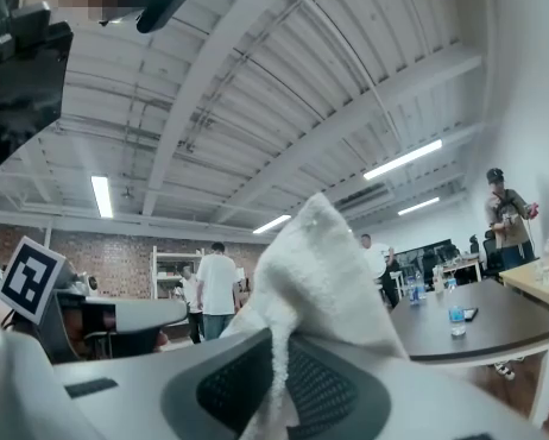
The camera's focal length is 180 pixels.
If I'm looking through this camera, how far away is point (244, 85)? 168.5 centimeters from the camera.
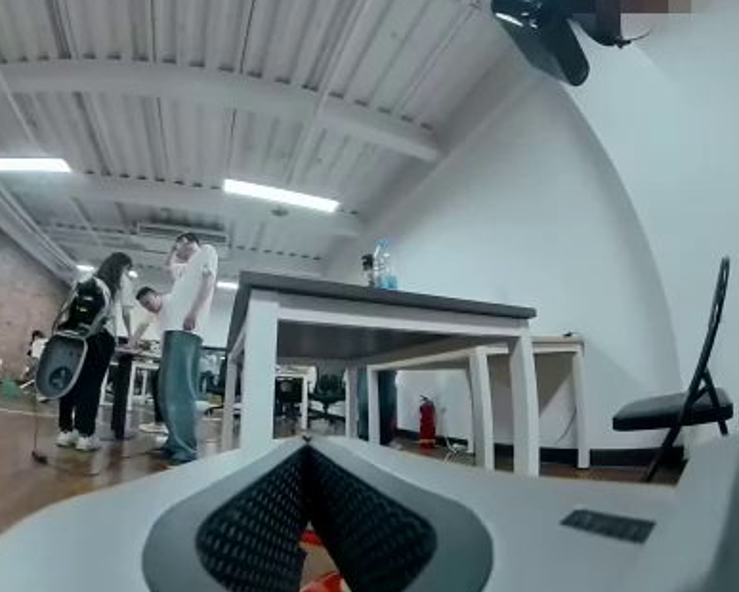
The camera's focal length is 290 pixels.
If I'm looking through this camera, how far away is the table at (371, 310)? 60.3 centimeters from the camera.
